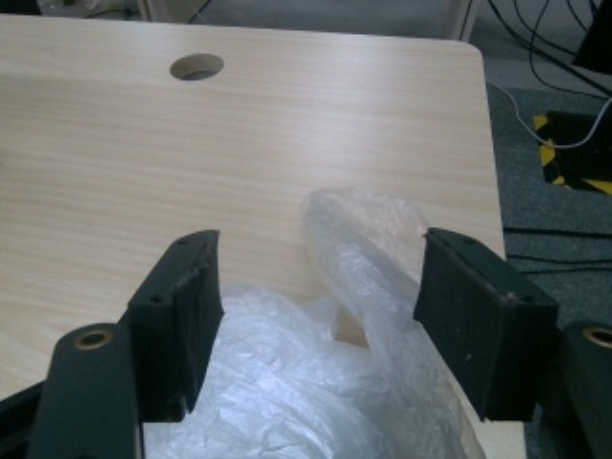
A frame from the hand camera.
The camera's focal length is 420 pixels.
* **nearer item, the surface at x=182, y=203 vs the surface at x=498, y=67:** The surface at x=182, y=203.
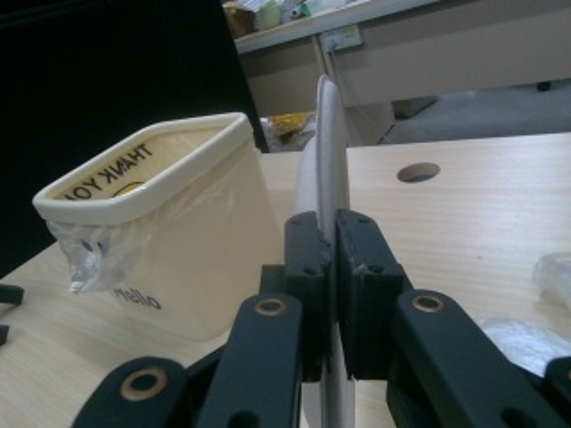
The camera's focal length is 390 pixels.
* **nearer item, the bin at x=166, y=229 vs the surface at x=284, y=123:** The bin at x=166, y=229.
